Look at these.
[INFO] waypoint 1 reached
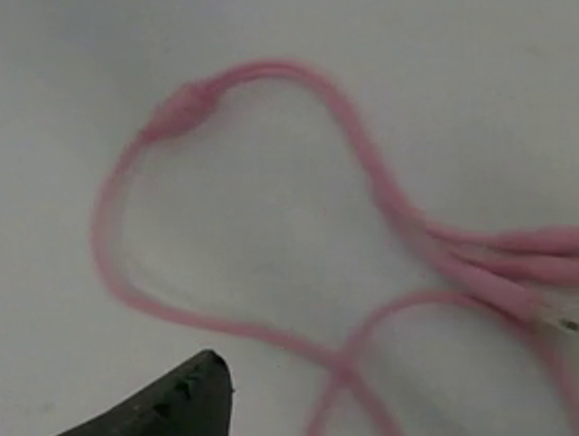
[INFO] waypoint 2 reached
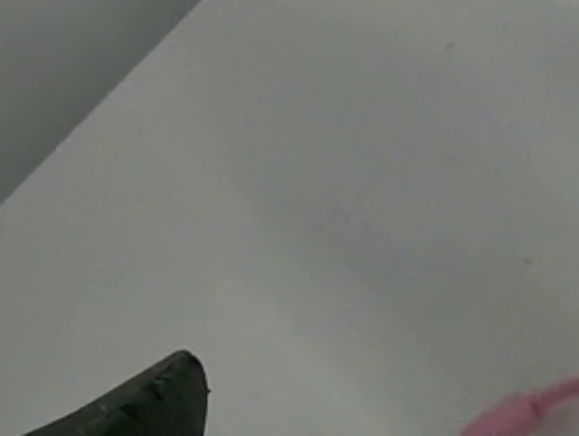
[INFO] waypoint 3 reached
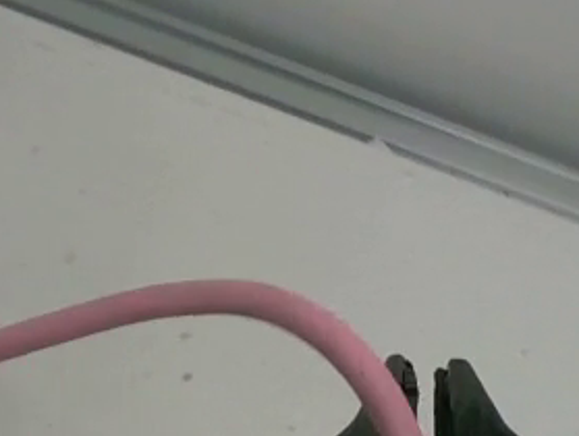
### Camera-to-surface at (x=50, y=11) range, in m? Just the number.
0.644

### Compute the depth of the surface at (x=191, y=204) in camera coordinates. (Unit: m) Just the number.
0.571

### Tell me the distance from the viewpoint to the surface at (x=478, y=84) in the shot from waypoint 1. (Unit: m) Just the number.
0.272

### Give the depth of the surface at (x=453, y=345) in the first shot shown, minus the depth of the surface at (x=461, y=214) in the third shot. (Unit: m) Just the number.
-0.334

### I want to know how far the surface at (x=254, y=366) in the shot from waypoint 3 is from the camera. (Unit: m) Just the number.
0.524

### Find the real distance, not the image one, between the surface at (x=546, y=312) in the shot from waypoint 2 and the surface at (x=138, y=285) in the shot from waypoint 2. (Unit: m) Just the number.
0.196

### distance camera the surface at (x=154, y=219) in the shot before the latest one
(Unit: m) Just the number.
0.411

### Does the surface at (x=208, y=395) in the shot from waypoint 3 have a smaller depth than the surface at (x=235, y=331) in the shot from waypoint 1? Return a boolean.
False

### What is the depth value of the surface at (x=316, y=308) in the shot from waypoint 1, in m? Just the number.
0.283

